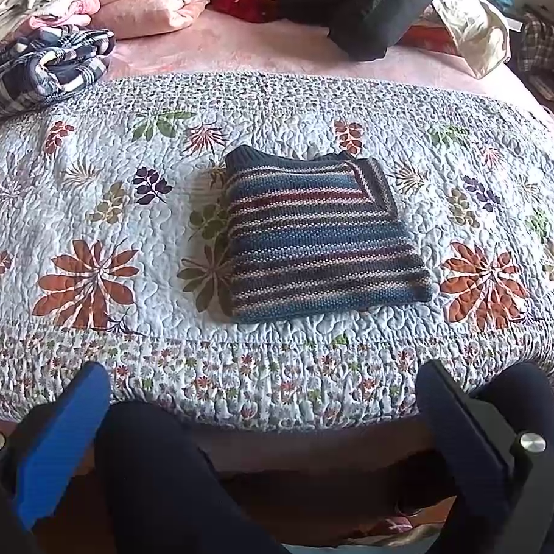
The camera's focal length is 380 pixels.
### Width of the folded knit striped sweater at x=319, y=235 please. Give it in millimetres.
Measured across, the folded knit striped sweater at x=319, y=235 comes to 259mm.

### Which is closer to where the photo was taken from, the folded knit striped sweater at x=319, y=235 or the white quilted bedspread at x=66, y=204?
Between the folded knit striped sweater at x=319, y=235 and the white quilted bedspread at x=66, y=204, the lens is nearest to the folded knit striped sweater.

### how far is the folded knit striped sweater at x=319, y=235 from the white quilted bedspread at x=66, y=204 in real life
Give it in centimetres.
Straight-line distance, the white quilted bedspread at x=66, y=204 to the folded knit striped sweater at x=319, y=235: 43.3cm.

